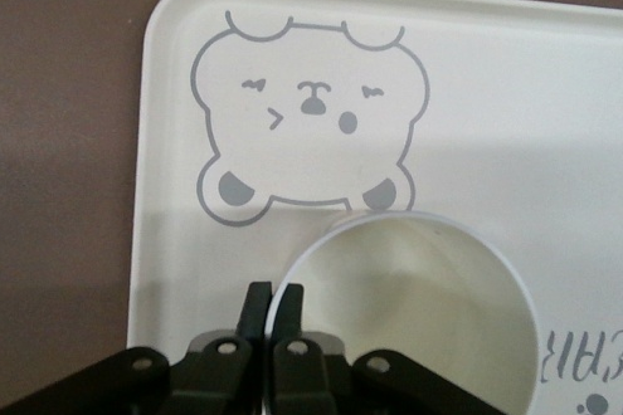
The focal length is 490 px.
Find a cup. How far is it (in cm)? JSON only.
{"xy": [413, 328], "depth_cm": 20.4}
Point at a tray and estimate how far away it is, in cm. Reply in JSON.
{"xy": [176, 215], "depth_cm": 20.0}
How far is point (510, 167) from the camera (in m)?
0.222
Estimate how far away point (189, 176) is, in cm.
20.1
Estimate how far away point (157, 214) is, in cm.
19.8
